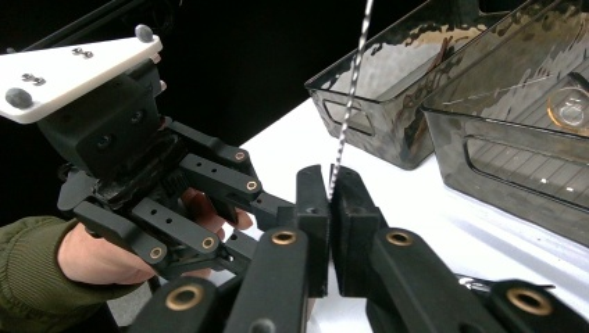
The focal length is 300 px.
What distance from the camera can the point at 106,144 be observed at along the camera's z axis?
0.140 metres

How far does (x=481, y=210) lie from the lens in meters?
0.216

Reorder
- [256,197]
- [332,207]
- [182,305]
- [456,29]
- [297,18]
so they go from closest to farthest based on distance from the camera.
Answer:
1. [182,305]
2. [332,207]
3. [256,197]
4. [456,29]
5. [297,18]

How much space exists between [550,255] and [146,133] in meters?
0.238

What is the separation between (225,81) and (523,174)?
982mm

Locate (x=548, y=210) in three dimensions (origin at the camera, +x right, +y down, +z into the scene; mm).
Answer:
(147, 25, 173)

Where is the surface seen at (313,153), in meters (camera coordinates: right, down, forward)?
(0.024, -0.017, 0.389)

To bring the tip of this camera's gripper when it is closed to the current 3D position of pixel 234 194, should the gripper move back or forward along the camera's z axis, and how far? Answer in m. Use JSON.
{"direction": "forward", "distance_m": 0.048}

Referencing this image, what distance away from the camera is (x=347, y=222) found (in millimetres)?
75

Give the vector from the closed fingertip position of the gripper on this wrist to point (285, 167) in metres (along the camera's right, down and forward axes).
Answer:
(-0.020, -0.006, 0.282)

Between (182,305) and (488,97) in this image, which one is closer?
(182,305)

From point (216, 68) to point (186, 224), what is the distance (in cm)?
99.2

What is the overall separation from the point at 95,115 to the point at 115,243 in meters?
0.060

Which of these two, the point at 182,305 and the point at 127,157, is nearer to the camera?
the point at 182,305

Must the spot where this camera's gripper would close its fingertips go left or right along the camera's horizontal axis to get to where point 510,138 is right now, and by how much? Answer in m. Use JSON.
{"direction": "right", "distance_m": 0.109}

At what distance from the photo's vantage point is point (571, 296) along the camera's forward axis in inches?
6.11

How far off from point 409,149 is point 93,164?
0.770 ft

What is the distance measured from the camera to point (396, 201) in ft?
0.855

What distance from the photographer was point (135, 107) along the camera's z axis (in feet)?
0.477

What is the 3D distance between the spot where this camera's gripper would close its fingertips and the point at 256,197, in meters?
0.047

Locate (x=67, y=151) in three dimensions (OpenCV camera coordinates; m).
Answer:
(-0.101, -0.007, 0.133)

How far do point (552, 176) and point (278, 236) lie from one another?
23.1 cm

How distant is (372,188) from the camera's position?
11.33 inches

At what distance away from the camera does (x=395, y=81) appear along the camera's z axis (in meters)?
0.421

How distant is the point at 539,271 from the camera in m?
0.170

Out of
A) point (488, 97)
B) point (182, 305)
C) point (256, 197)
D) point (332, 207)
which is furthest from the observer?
point (488, 97)
